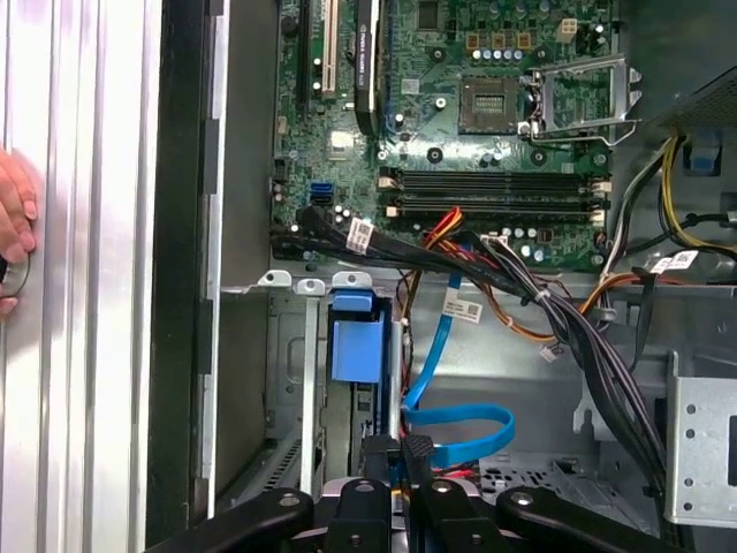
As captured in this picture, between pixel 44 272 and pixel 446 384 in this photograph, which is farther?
pixel 44 272

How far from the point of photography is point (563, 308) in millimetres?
267

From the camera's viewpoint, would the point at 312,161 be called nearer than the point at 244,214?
No

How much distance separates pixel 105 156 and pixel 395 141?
24.0cm

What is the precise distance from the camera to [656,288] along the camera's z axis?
0.827 feet

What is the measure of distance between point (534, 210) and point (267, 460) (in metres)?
0.25

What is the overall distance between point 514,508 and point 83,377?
1.252 feet

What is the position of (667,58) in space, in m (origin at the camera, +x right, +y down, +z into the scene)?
(0.181, -0.134, 0.271)

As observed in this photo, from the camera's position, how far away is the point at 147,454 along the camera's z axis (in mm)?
188

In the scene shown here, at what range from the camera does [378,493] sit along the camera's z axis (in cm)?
11.2

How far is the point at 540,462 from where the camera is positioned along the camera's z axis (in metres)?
0.34

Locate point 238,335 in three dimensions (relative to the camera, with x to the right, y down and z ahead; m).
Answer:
(-0.079, 0.034, 0.285)

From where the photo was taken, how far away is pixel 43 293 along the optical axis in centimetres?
37.8

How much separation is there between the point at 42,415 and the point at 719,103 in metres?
0.53

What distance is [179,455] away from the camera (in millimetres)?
187

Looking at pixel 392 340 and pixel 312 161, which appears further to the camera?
pixel 312 161

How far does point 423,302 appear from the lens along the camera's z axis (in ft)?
1.16
